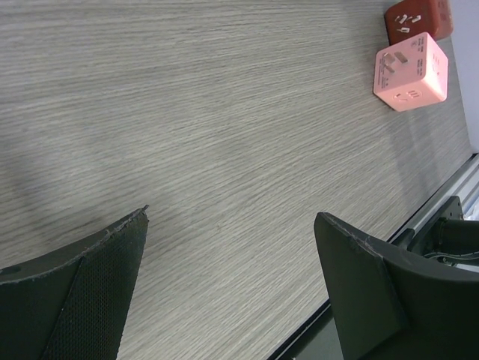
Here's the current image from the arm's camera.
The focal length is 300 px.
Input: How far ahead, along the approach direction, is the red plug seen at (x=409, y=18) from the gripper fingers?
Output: 304 millimetres or so.
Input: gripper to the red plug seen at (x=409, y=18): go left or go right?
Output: Should be right.
